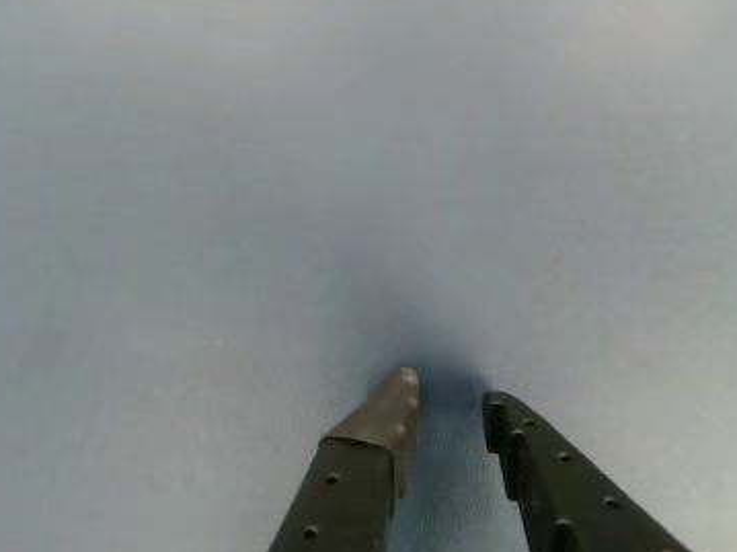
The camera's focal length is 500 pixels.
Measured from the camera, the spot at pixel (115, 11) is 11.7 centimetres away.
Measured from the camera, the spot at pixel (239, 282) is 12.7 centimetres away.
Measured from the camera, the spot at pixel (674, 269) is 12.4 centimetres away.
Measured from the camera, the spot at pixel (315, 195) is 12.3 centimetres away.
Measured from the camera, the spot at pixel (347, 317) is 12.8 centimetres away.
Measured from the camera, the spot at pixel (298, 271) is 12.6 centimetres away.
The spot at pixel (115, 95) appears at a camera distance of 12.0 centimetres.
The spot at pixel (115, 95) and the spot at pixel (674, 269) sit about 14.4 centimetres from each other.
